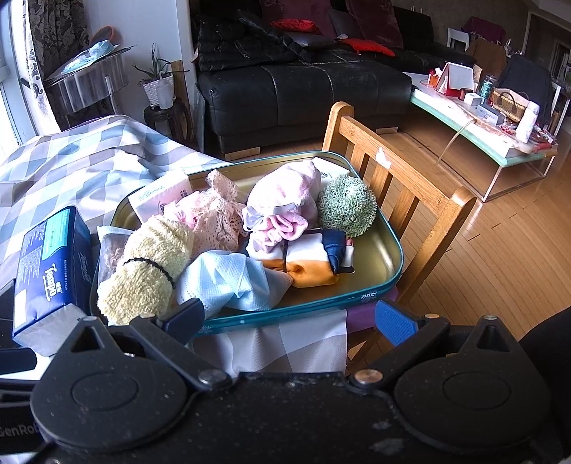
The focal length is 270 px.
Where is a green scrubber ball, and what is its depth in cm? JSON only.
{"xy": [346, 210], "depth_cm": 23.5}
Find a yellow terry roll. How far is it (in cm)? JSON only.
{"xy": [145, 266], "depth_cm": 16.4}
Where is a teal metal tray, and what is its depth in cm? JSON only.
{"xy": [385, 250], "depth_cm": 25.7}
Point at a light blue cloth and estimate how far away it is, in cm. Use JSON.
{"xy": [231, 282], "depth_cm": 17.2}
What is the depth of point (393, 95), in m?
1.091
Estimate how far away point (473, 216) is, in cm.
89.2
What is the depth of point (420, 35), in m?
2.044
